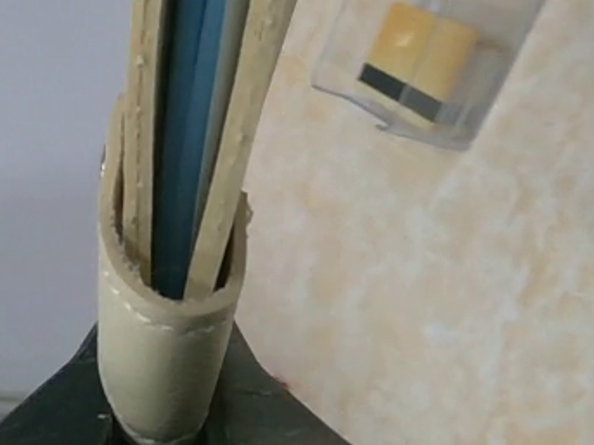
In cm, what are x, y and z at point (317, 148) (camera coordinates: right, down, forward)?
(1.4, -5.9, 60.2)

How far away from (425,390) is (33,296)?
0.494m

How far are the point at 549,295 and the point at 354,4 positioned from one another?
289 millimetres

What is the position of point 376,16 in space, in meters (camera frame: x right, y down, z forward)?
(0.056, -0.152, 0.570)

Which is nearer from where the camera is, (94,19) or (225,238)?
(225,238)

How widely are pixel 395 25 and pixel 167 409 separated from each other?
439mm

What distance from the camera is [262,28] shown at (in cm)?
7.0

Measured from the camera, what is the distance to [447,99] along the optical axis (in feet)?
1.481

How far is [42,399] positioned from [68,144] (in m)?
0.679

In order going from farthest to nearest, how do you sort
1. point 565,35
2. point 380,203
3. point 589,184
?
point 380,203
point 565,35
point 589,184

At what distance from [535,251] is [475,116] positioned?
9.1cm

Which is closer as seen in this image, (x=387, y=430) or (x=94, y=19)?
(x=387, y=430)

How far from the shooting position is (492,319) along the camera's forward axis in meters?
0.436

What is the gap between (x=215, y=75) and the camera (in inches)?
2.85

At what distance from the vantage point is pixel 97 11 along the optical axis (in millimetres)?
678

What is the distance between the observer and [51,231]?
2.520 feet

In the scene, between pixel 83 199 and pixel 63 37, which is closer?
pixel 63 37

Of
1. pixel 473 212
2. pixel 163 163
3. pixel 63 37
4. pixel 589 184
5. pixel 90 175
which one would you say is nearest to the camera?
pixel 163 163

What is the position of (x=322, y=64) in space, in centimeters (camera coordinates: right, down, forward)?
(1.8, -12.7, 61.5)

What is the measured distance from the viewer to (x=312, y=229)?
59.0 centimetres

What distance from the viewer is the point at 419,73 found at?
0.468m

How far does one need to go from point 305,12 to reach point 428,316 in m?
0.302

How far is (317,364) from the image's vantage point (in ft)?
1.824
